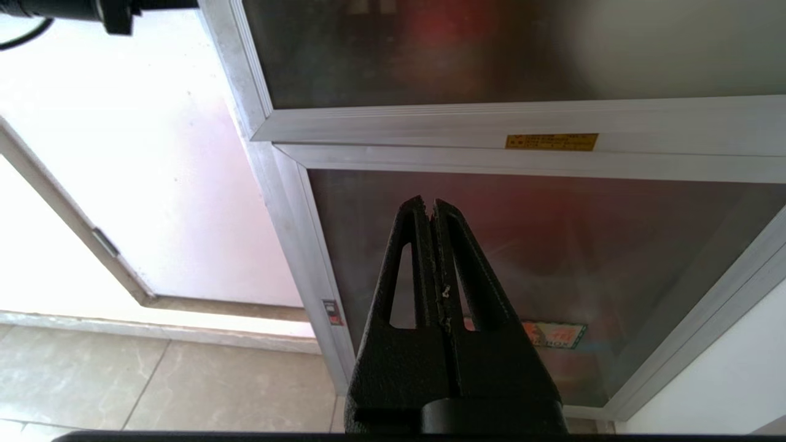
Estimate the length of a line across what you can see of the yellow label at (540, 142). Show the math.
Actual size ≈ 8.6 cm
Edges: (506, 143), (595, 142)
Apparent size = sqrt((595 - 506)^2 + (143 - 142)^2) = 89 px
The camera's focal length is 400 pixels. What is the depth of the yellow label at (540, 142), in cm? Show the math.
Distance = focal length * actual size / apparent size = 400 * 8.6 / 89 = 38.7 cm
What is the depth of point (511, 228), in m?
0.513
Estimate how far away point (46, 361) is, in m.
1.292
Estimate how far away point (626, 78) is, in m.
0.365
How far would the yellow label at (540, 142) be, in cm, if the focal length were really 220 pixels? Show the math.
Distance = focal length * actual size / apparent size = 220 * 8.6 / 89 = 21.3 cm
